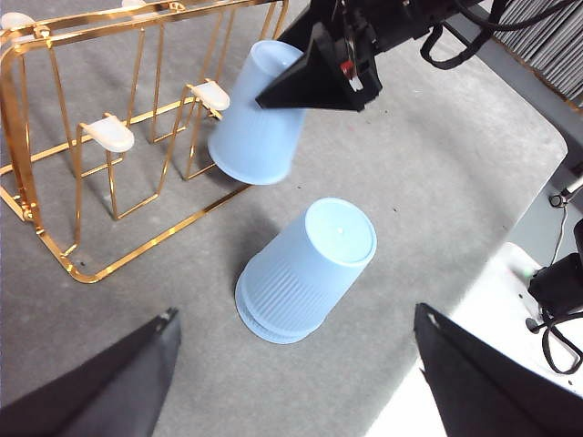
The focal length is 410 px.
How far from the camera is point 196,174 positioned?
0.43 metres

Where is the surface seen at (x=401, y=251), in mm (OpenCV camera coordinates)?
(121, 39, 486)

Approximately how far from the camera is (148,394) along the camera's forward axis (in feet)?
0.33

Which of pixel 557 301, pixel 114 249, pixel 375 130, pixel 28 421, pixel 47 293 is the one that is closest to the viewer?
pixel 28 421

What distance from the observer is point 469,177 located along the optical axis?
62.5 centimetres

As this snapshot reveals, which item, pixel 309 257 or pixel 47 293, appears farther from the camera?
pixel 47 293

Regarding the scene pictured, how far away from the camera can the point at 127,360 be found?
3.59 inches

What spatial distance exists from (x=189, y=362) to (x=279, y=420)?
85 mm

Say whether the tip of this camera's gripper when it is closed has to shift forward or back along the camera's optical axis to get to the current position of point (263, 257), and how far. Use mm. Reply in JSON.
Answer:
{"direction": "forward", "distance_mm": 208}

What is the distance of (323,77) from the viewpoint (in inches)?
12.07

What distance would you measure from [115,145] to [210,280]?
17.0 centimetres

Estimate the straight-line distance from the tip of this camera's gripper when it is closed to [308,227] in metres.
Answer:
0.16

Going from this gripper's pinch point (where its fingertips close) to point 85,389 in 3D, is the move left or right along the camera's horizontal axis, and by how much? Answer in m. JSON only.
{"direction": "left", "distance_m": 0.042}

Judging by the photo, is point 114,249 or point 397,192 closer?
point 114,249

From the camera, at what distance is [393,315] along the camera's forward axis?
0.43 m

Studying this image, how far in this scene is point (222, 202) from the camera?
16.68 inches

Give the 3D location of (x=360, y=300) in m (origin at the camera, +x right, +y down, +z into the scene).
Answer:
(0.063, 0.084, 0.425)

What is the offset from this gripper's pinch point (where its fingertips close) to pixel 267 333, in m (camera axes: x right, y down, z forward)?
(-0.028, 0.069, 0.233)

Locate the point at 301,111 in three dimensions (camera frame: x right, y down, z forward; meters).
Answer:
(0.003, -0.093, 0.357)

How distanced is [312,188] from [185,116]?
0.17 meters

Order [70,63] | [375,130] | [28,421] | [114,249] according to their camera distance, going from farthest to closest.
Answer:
[375,130], [70,63], [114,249], [28,421]

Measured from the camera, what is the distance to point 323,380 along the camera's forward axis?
1.193 feet

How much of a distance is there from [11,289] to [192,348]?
0.461 feet

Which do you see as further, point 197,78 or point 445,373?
point 197,78

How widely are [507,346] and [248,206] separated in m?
0.33

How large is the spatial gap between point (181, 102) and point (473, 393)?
0.29 metres

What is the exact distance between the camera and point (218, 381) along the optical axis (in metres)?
0.33
